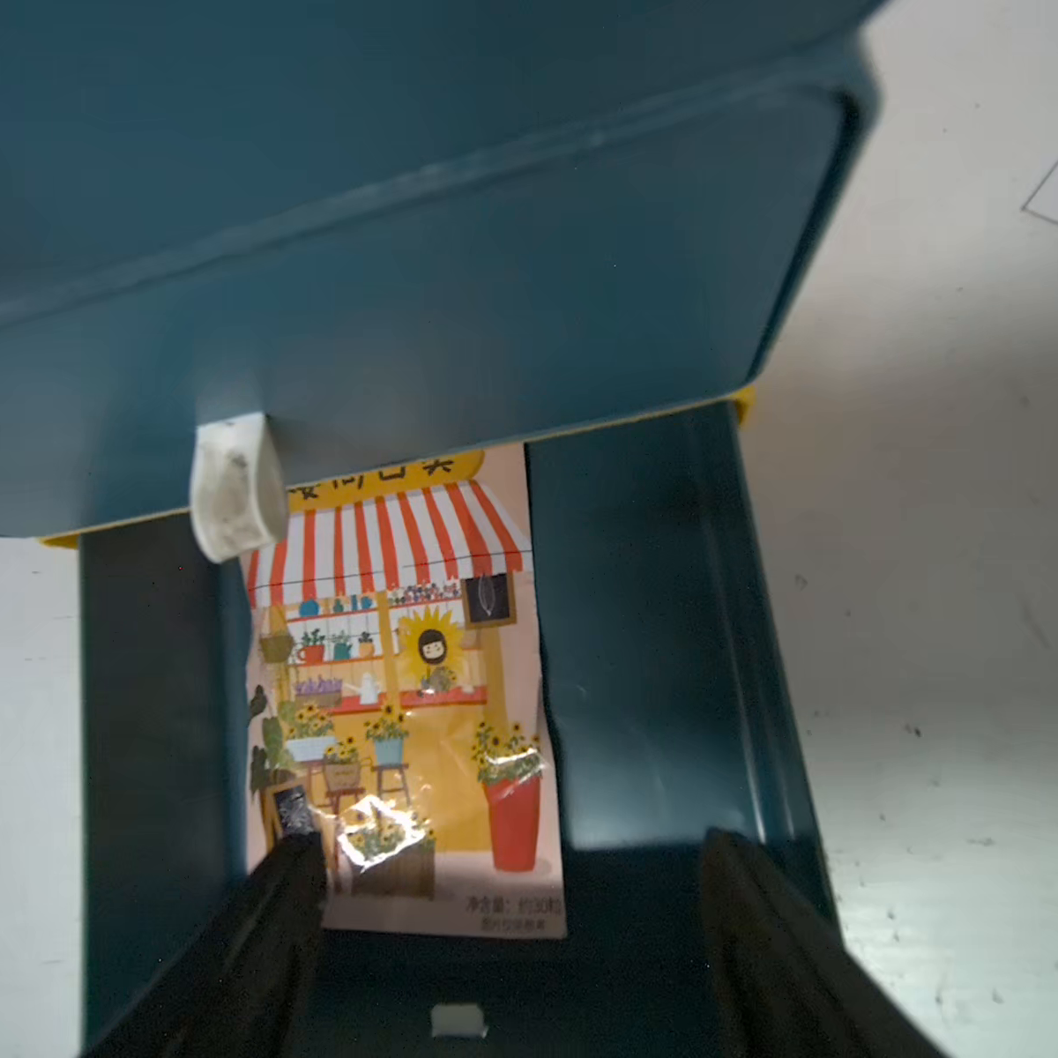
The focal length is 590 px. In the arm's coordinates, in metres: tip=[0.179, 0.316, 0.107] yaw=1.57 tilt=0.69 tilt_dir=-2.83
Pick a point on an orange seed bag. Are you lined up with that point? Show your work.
Orange seed bag: pixel (398, 696)
Going straight down, the gripper lands at: (582, 758)
Offset right in the picture ≈ -0.062 m
Offset up in the picture ≈ 0.017 m
Picture right, in the arm's axes = (cos(yaw), sin(yaw)) = (cos(1.57), sin(1.57)) = (0.001, 1.000)
Picture up, in the arm's axes = (-sin(yaw), cos(yaw)) = (-1.000, 0.001)
Move = offset right × picture right + offset up × picture up = -0.062 × (0.001, 1.000) + 0.017 × (-1.000, 0.001) = (-0.017, -0.062) m
New position = tip + move = (0.179, 0.316) + (-0.017, -0.062) = (0.162, 0.254) m
Length of the move = √((-0.017)² + (-0.062)²) = 0.064 m
Lined up (within 0.02 m)? 0.064 ≥ 0.02, so no
